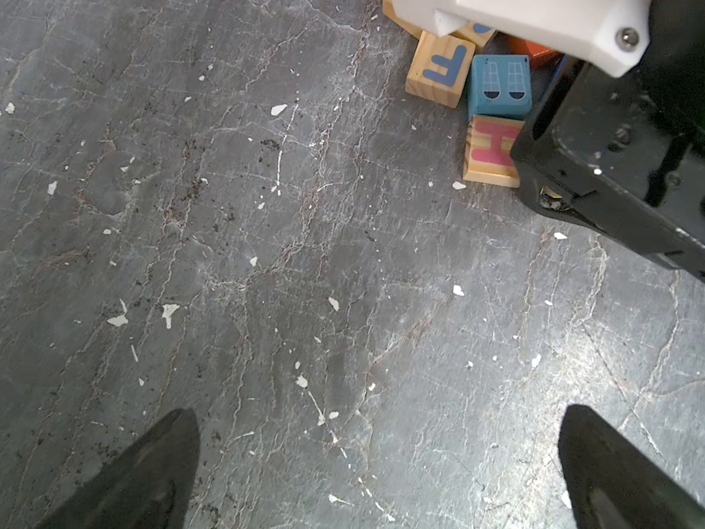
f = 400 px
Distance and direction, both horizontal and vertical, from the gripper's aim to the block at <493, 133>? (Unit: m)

right by 0.057 m, then up by 0.029 m

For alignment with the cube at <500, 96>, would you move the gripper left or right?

right

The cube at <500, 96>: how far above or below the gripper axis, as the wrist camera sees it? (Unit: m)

up by 0.045 m

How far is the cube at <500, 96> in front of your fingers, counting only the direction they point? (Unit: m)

0.141 m

